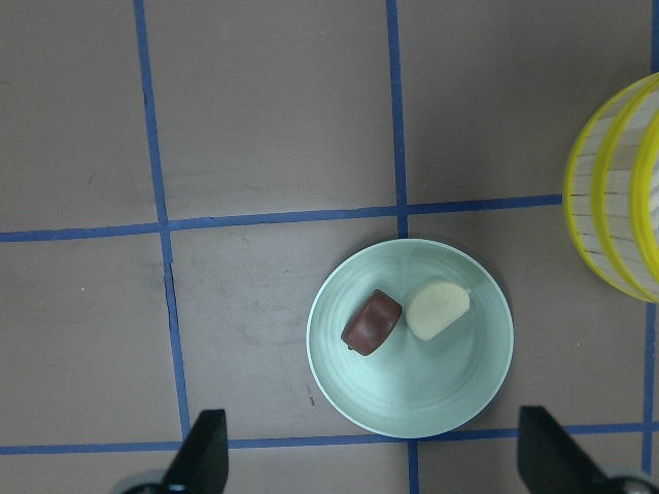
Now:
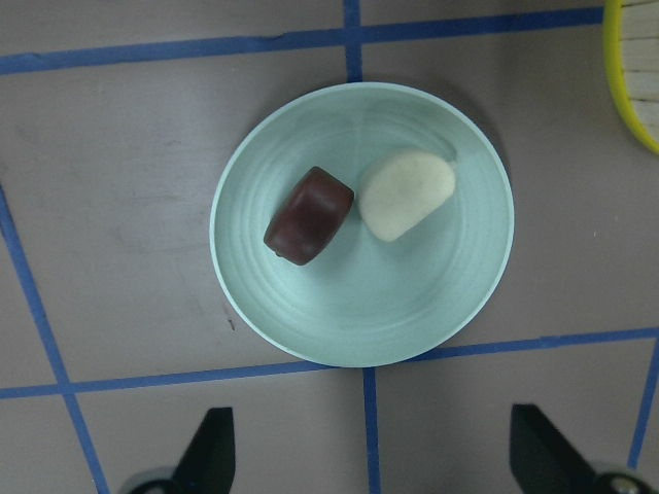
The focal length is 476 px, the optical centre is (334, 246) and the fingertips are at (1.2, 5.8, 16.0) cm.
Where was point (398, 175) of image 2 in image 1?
[431, 295]
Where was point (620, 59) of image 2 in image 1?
[575, 226]
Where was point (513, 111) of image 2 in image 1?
[509, 257]
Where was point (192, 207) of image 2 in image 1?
[294, 314]
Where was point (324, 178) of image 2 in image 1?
[383, 296]
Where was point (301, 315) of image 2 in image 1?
[363, 396]
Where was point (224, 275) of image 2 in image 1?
[313, 361]
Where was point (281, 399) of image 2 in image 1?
[345, 466]
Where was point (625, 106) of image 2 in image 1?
[584, 255]
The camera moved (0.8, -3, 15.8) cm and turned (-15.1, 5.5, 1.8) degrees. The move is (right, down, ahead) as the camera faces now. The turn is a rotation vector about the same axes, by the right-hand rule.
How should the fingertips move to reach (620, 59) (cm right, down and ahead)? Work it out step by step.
Same point in image 1: (575, 226)
Lens distortion: small
Corrected for the turn = (575, 226) rotated by (15.1, -5.5, -1.8) degrees = (527, 92)
Shift in x = 527 - 620 = -93 px
Pixels from centre = 527 - 334 = 193 px
Depth = (focal length · move right - pixels from centre · move ahead) / shift = (476 · 0.8 - 193 · 15.8) / (-93) = (380.8 - 3049.4) / (-93) = -2668.6 / (-93) = 28.7 cm
Right of the camera = (x - centre x) · depth / focal length = (620 - 334) · 28.7 / 476 = 17.2 cm
Down from the camera = (y - centre y) · depth / focal length = (59 - 246) · 28.7 / 476 = -11.3 cm
Offset = (right, down, depth) - fingertips = (17.2, -11.3, 28.7) - (1.2, 5.8, 16.0) = (16.0, -17.1, 12.7) cm
Between the fingers? no
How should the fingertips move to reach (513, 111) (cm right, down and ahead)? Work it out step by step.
Same point in image 1: (509, 257)
Lens distortion: small
Corrected for the turn = (509, 257) rotated by (15.1, -5.5, -1.8) degrees = (461, 126)
Shift in x = 461 - 513 = -52 px
Pixels from centre = 461 - 334 = 127 px
Depth = (focal length · move right - pixels from centre · move ahead) / shift = (476 · 0.8 - 127 · 15.8) / (-52) = (380.8 - 2006.6) / (-52) = -1625.8 / (-52) = 31.3 cm
Right of the camera = (x - centre x) · depth / focal length = (513 - 334) · 31.3 / 476 = 11.8 cm
Down from the camera = (y - centre y) · depth / focal length = (111 - 246) · 31.3 / 476 = -8.9 cm
Offset = (right, down, depth) - fingertips = (11.8, -8.9, 31.3) - (1.2, 5.8, 16.0) = (10.6, -14.7, 15.3) cm
Between the fingers? no
